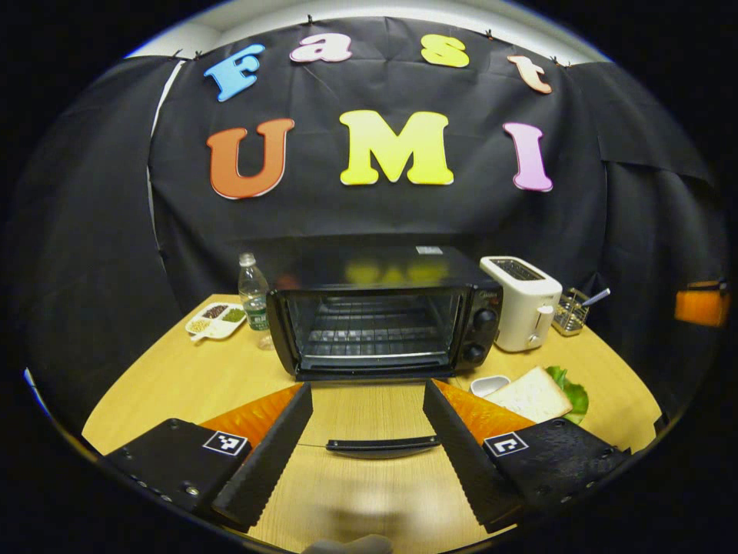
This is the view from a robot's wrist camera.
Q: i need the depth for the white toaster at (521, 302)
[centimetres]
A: 37.5cm
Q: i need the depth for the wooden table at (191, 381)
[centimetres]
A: 35.0cm
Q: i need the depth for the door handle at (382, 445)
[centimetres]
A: 24.2cm
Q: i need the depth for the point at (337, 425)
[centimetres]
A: 29.9cm
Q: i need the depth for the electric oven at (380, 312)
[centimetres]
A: 51.9cm
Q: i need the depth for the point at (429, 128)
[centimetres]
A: 64.1cm
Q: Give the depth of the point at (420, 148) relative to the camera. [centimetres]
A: 66.6cm
